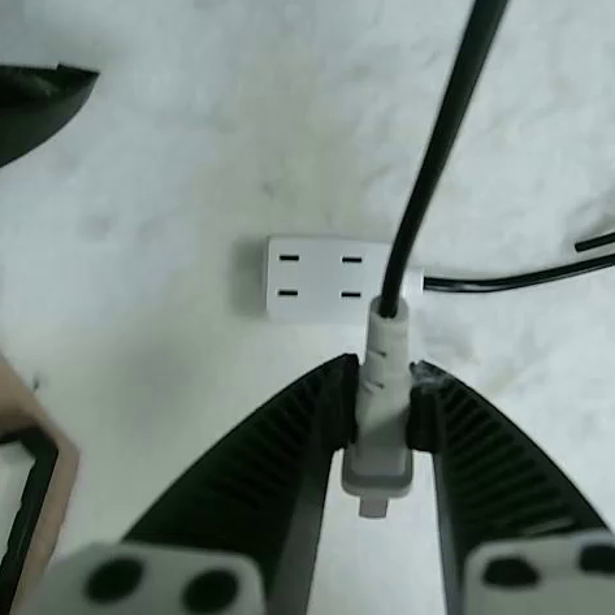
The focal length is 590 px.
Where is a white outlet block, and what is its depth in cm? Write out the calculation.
Location: (327, 276)
Edge pixels: (327, 238), (327, 321)
Size in the image = 321 − 238 = 83 px
Physical size ≈ 3.2 cm
Depth = focal length × physical size ÷ size in the image = 590 × 3.2 ÷ 83 = 22.7 cm
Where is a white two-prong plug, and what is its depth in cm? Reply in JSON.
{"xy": [376, 440], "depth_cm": 12.8}
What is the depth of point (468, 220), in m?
0.227
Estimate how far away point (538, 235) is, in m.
0.226
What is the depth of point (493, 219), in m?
0.227
